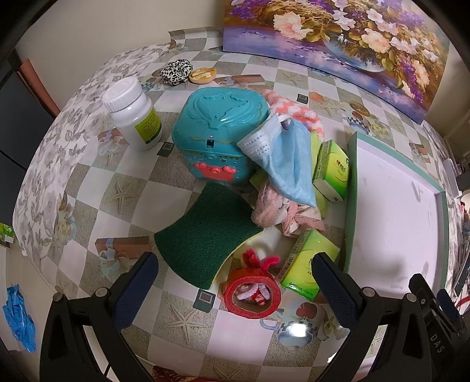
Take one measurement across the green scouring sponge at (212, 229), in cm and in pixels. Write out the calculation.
True span: about 9.7 cm
Endpoints: (172, 270), (243, 199)
Apparent span = sqrt((243 - 172)^2 + (270 - 199)^2) = 100 px
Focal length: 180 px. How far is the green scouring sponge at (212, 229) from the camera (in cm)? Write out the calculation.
Distance = focal length * true span / apparent span = 180 * 9.7 / 100 = 17.5 cm
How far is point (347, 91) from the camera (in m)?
0.280
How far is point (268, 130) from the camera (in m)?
0.113
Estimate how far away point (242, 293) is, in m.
0.154
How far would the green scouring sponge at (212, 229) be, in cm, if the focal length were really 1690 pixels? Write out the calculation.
Distance = focal length * true span / apparent span = 1690 * 9.7 / 100 = 163.9 cm
